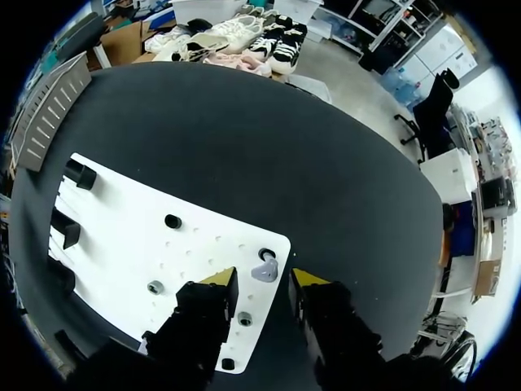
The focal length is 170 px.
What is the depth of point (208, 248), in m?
0.131
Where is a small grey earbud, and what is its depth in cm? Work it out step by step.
Position in the image: (265, 270)
Edges: (260, 264), (276, 277)
Apparent span = sqrt((276 - 260)^2 + (277 - 264)^2) = 21 px
True span: about 1.3 cm
Depth = focal length * true span / apparent span = 170 * 1.3 / 21 = 10.5 cm
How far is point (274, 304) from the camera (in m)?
0.140
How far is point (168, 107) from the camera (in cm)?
15.3
